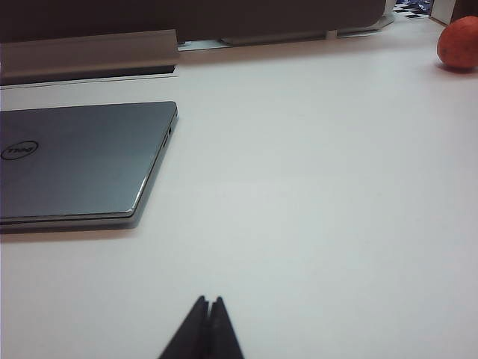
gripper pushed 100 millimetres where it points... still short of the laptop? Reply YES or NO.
YES
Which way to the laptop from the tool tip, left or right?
left
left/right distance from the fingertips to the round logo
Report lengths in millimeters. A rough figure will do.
248 millimetres left
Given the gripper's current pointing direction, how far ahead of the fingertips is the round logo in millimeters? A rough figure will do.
roughly 283 millimetres
